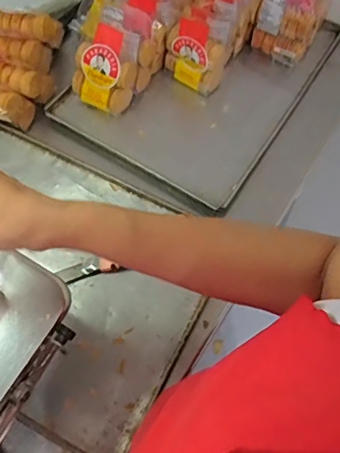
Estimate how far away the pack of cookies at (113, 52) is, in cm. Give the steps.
Edge pixels: (146, 13), (84, 103)
True span ≈ 16.5 cm
Span in the image = √((146 − 84)² + (103 − 13)²) = 109 px
Focal length ≈ 500 px
Depth = focal length × true span / span in the image = 500 × 16.5 / 109 = 75.7 cm
